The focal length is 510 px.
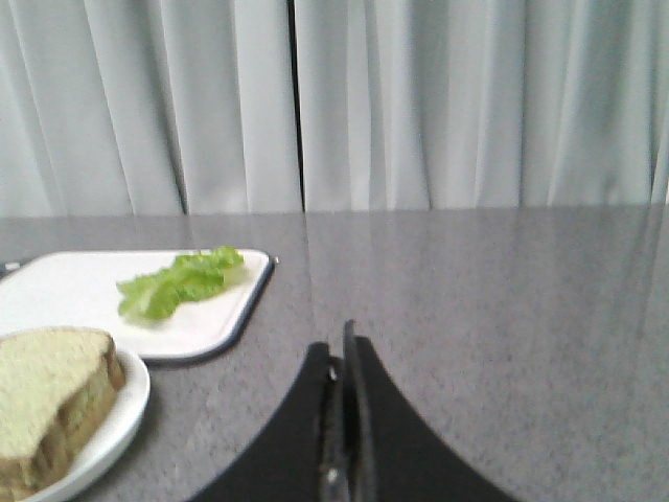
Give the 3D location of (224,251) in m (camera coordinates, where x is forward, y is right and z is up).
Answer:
(0.576, -0.120, -0.014)

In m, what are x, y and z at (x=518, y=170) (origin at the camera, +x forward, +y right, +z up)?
(0.765, 0.278, 0.100)

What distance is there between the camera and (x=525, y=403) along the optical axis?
0.363 m

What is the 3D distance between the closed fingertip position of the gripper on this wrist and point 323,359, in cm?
1.8

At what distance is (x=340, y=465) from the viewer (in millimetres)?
90

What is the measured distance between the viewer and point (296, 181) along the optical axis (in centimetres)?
80.9

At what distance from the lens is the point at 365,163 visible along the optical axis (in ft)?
2.582

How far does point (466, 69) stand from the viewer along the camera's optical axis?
2.371 feet

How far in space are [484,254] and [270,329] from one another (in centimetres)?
29.0

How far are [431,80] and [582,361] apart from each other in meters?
0.465

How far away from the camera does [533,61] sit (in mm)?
718

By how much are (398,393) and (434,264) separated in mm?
526

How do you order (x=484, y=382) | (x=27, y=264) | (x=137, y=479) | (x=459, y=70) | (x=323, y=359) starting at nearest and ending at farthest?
(x=323, y=359) → (x=137, y=479) → (x=484, y=382) → (x=27, y=264) → (x=459, y=70)

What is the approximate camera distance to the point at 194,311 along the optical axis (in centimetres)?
50.6

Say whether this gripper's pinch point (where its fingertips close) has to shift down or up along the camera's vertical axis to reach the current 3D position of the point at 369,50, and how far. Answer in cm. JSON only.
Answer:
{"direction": "up", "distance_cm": 29.6}

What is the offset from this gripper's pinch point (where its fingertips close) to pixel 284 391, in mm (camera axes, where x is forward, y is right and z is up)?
(272, -38, -83)

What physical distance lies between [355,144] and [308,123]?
77 millimetres

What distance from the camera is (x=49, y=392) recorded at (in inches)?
13.30

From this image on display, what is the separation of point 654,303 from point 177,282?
469mm

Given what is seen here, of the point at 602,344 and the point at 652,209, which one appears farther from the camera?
the point at 652,209

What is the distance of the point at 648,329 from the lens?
0.447 meters

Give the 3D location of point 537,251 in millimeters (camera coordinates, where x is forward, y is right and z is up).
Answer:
(626, 250, -15)

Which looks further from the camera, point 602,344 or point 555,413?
point 602,344

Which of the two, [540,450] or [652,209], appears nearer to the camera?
[540,450]

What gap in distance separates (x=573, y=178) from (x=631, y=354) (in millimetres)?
419

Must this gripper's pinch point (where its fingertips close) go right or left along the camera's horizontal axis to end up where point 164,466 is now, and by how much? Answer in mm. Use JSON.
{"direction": "left", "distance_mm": 107}

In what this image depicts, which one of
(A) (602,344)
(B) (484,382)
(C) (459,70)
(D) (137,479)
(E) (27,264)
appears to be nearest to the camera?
(D) (137,479)
